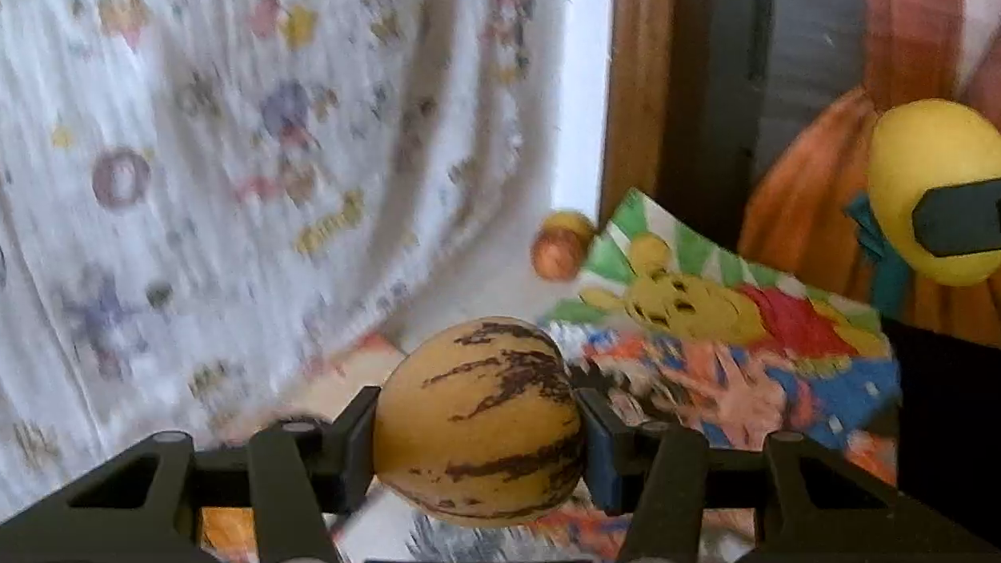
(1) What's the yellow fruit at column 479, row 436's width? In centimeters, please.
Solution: 4.6 cm.
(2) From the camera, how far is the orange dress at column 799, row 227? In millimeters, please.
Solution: 854 mm.
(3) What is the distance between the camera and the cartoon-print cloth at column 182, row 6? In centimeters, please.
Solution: 28.9 cm.
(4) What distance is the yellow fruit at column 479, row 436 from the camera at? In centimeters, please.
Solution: 12.2 cm.
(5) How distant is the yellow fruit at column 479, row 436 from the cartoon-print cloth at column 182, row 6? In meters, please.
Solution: 0.301 m.
